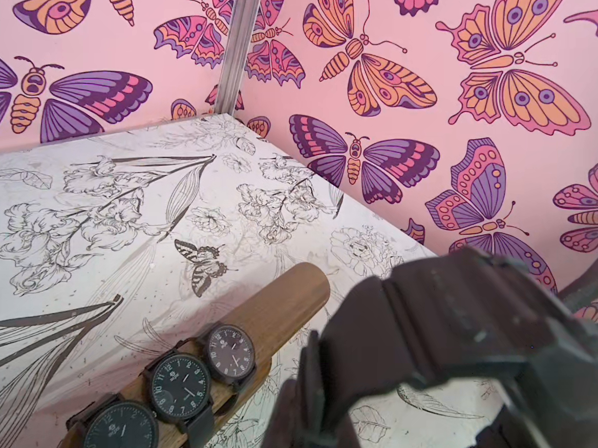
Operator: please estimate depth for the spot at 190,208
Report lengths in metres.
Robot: 0.517 metres
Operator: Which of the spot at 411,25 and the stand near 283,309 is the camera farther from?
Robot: The spot at 411,25
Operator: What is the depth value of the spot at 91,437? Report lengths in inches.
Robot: 8.0 inches
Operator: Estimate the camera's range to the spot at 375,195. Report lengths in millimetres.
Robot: 720 millimetres
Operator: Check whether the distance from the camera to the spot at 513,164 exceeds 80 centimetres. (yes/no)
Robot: No
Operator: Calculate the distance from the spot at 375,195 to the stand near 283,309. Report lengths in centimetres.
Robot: 45.1 centimetres
